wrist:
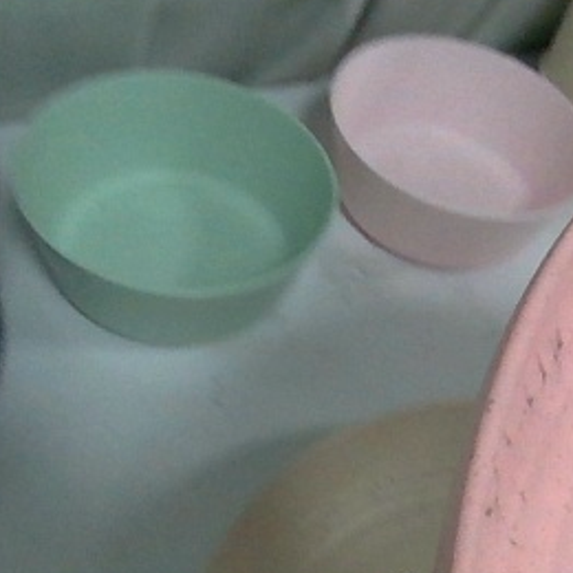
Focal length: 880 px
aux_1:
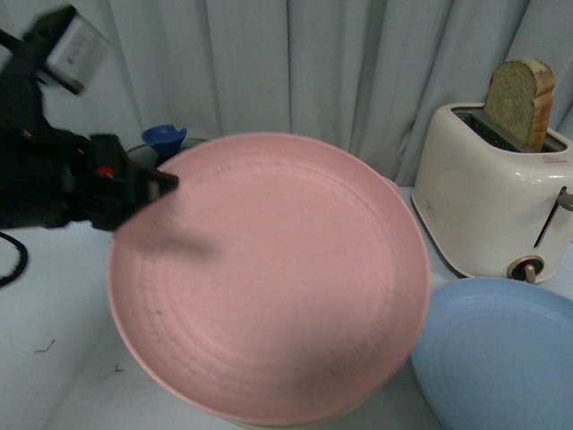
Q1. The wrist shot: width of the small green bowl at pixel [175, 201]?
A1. around 11.7 cm

